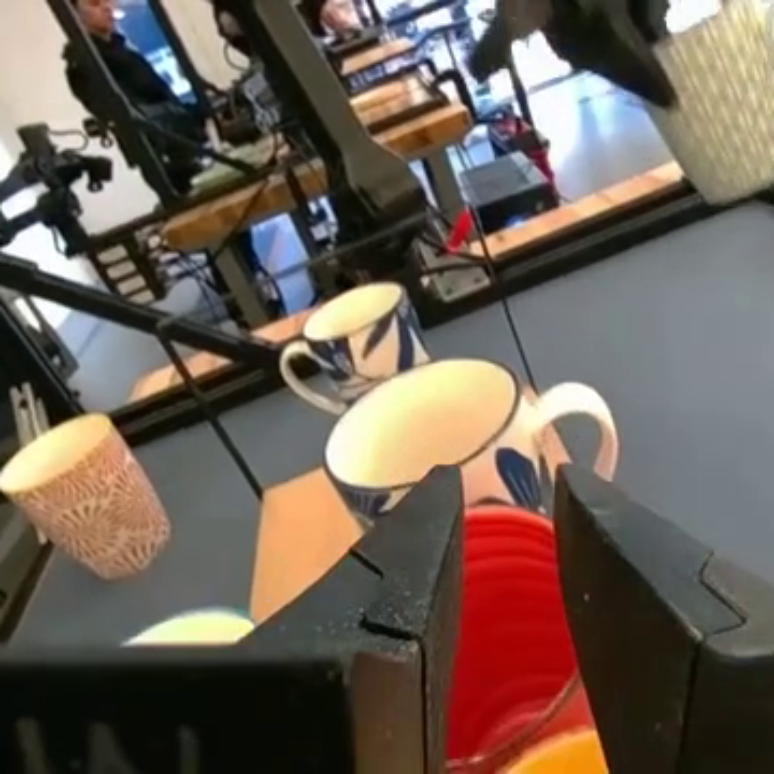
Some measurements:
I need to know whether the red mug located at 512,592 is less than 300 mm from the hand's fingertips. Yes.
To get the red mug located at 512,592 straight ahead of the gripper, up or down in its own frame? Down.
